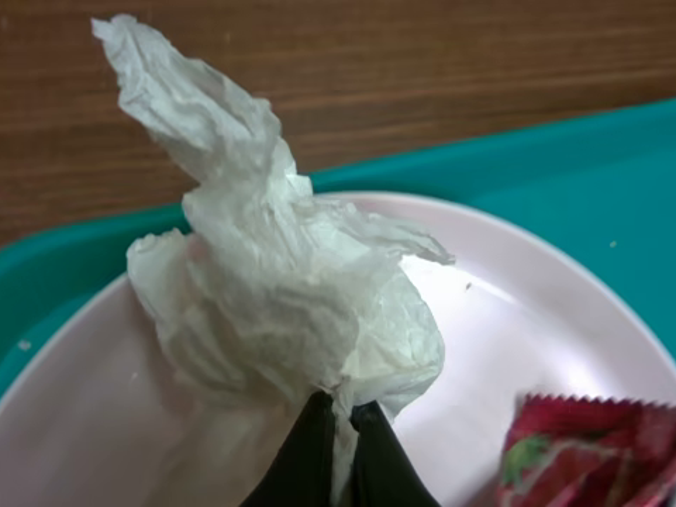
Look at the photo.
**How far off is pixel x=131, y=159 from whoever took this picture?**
About 138mm

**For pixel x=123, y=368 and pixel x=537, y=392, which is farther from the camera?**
Pixel x=537, y=392

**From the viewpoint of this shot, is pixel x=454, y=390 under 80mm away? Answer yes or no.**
No

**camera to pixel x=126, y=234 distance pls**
About 115mm

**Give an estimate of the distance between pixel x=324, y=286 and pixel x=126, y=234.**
About 52mm

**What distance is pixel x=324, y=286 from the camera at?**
About 107mm

